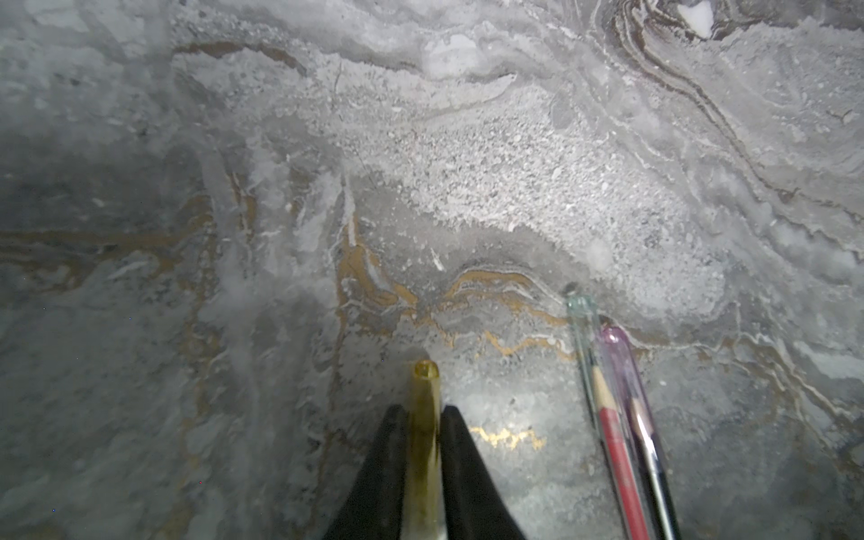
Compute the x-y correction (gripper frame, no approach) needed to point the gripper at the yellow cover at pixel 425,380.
left 0.0 cm / up 1.2 cm

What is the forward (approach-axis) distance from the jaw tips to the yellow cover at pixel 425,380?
0.6 cm

